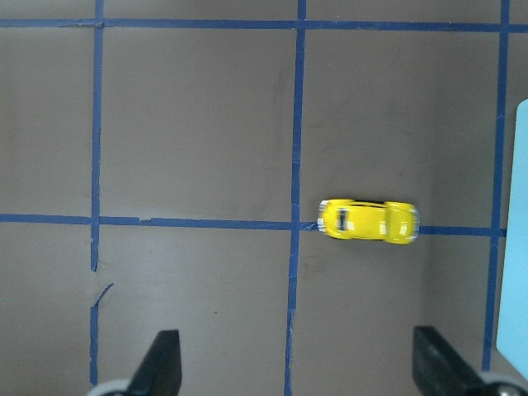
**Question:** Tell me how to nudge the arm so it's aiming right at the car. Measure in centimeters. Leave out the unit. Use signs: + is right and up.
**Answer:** 12.8, 0.6

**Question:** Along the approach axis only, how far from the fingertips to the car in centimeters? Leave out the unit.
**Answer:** 27.0

